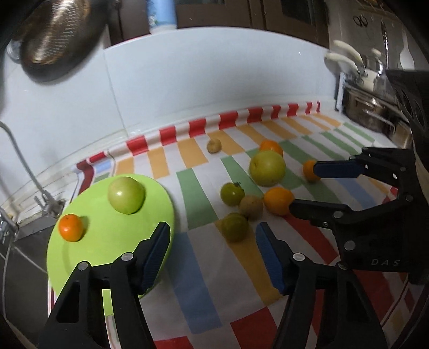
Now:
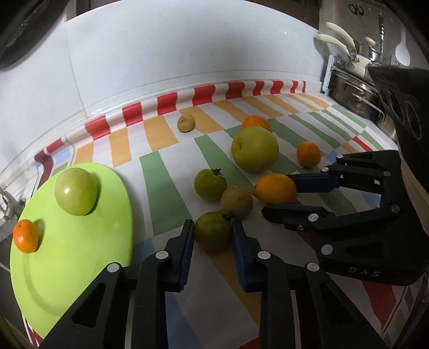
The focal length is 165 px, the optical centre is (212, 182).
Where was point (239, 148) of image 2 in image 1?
[254, 167]
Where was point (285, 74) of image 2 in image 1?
[300, 97]
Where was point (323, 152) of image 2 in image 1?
hidden
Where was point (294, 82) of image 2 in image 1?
[308, 104]
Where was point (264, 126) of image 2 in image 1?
[276, 149]
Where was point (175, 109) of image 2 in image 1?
[204, 132]
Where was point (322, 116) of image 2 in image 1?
[332, 135]
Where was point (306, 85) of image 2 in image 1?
[320, 105]
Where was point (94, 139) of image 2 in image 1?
[134, 154]
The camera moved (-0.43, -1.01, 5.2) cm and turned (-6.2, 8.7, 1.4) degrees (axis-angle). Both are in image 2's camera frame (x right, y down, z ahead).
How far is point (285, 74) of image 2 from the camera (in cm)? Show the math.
Match in image 1: (300, 97)
Lens distortion: too large to triangulate
Depth by eye ≈ 36.3 cm
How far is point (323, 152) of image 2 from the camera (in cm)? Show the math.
Match in image 1: hidden, so can't triangulate
Depth by eye ≈ 20.5 cm
